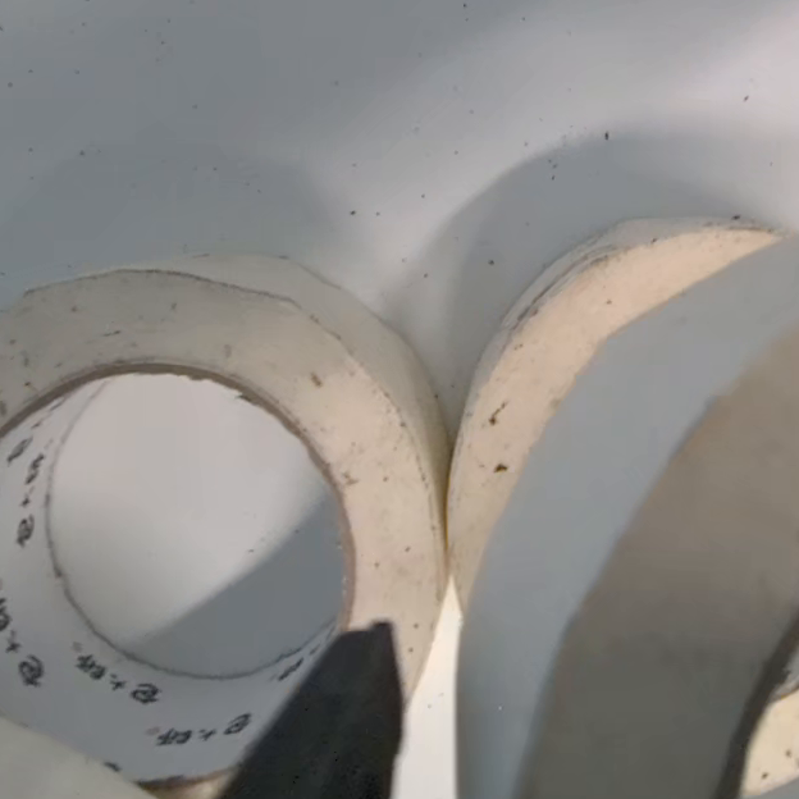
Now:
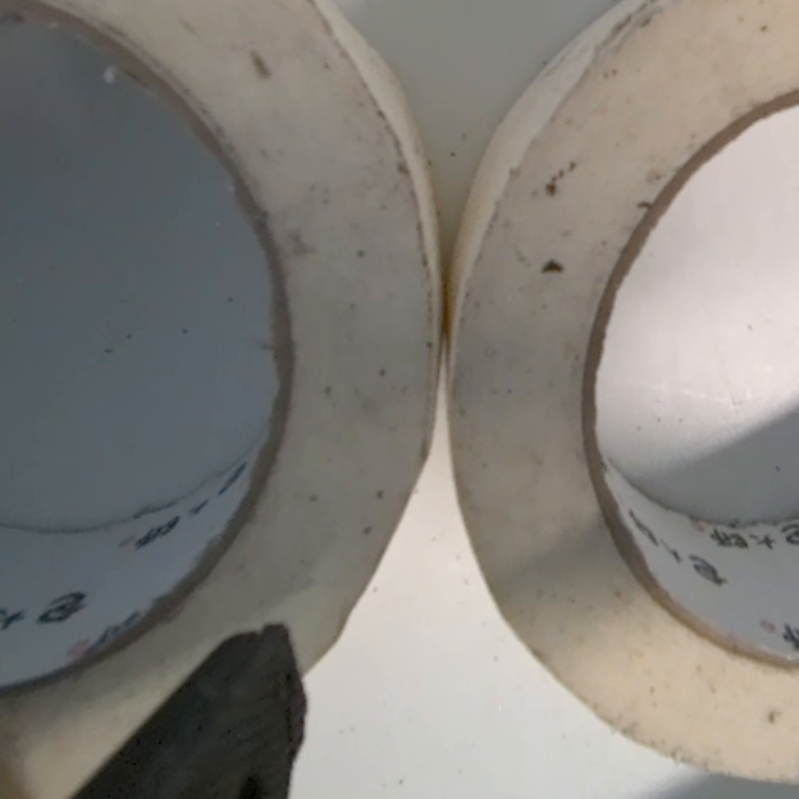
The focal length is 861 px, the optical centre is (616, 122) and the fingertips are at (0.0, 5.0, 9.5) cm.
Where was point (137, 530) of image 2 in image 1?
[277, 670]
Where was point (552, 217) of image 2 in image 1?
[496, 437]
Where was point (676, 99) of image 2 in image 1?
[561, 354]
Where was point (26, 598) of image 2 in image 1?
[215, 721]
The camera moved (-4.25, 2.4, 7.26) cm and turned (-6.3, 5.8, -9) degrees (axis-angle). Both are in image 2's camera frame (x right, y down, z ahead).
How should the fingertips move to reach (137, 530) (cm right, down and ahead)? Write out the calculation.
Match in image 1: (277, 670)
Lens distortion: small, but non-square pixels can throw off triangulation
Depth by eye ≈ 13.0 cm
Right of the camera ≈ -7.2 cm
Down from the camera ≈ 5.8 cm
Offset = (right, down, depth) − fingertips = (-7.2, 5.8, 13.0) − (0.0, 5.0, 9.5) = (-7.2, 0.8, 3.5) cm
Between the fingers? no
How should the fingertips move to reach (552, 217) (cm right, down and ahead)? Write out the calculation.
Match in image 1: (496, 437)
Lens distortion: small
With the camera's turn undone = (496, 437) rotated by (6.3, -5.8, 9) degrees = (371, 310)
Parallax in x = 371 − 552 = -181 px
Pixels from centre = 371 − 616 = -245 px
Depth = (focal length × move right − pixels from centre × move ahead) / parallax = (861 × (-4.25) − (-245) × 7.26) / (-181) = (-3659.25 − (-1778.7)) / (-181) = -1880.55 / (-181) = 10.4 cm
Right of the camera = (x − centre x) × depth / focal length = (552 − 616) × 10.4 / 861 = -0.8 cm
Down from the camera = (y − centre y) × depth / focal length = (217 − 122) × 10.4 / 861 = 1.1 cm
Offset = (right, down, depth) − fingertips = (-0.8, 1.1, 10.4) − (0.0, 5.0, 9.5) = (-0.8, -3.9, 0.9) cm
Between the fingers? no
